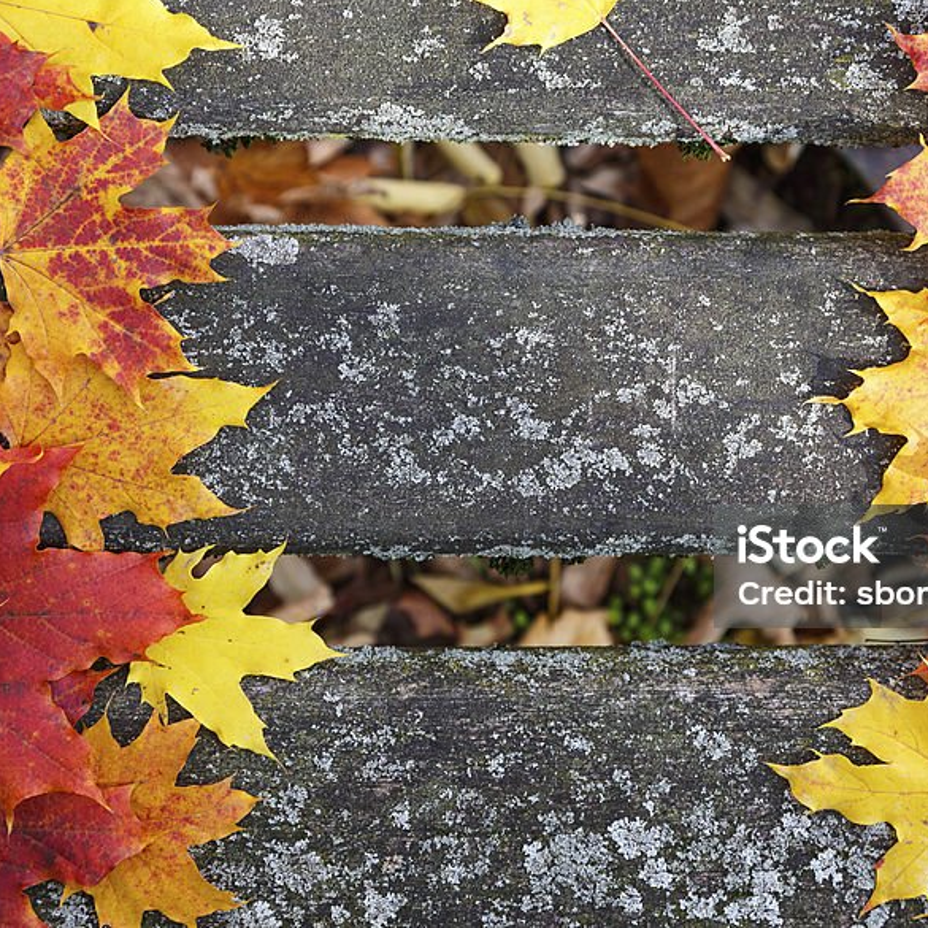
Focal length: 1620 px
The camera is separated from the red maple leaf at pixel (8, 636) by 477 millimetres.
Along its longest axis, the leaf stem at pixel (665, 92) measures 61 millimetres.
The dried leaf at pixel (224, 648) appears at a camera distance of 504 millimetres.
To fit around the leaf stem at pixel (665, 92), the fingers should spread 2 millimetres.
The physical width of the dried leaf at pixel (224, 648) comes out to 58 millimetres.
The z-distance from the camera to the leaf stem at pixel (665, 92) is 516 millimetres.
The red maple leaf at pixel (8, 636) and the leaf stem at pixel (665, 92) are 260 millimetres apart.
